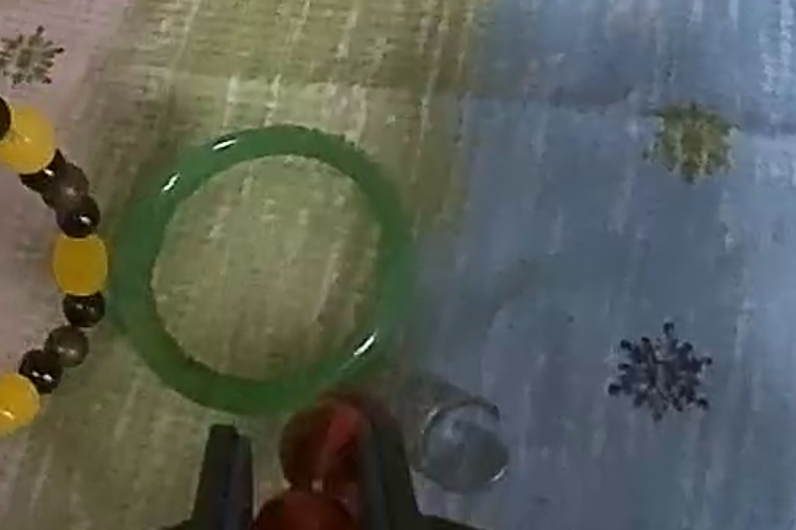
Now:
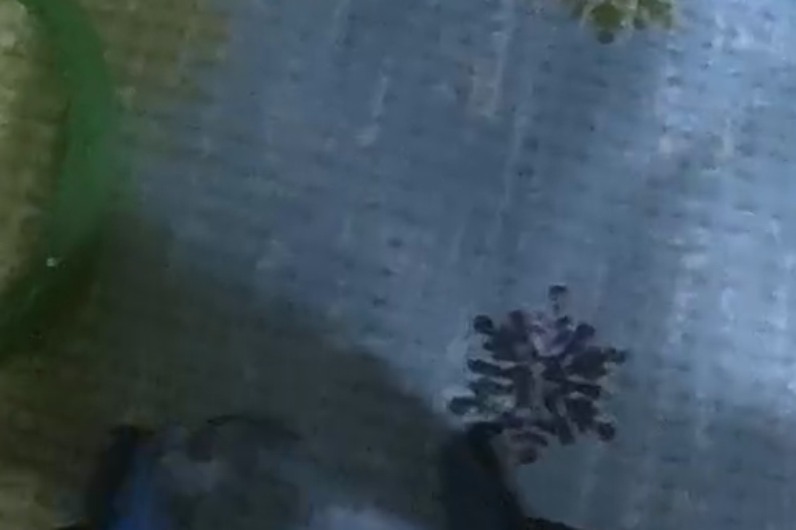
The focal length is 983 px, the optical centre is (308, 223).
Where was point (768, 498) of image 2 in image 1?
out of view
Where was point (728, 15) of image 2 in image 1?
[763, 157]
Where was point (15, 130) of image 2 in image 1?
[348, 252]
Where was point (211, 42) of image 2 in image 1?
[461, 199]
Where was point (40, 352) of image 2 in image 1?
[370, 374]
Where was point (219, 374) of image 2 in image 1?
[475, 381]
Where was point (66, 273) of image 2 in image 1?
[384, 331]
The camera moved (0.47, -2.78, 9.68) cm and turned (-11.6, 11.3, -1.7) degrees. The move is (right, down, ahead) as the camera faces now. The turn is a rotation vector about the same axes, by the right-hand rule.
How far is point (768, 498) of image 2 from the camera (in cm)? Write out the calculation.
Same point in image 1: out of view, so can't triangulate
Estimated depth ~ 11.6 cm
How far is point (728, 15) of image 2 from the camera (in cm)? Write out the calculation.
Same point in image 1: (763, 157)
Lens distortion: too large to triangulate
Estimated depth ~ 13.4 cm
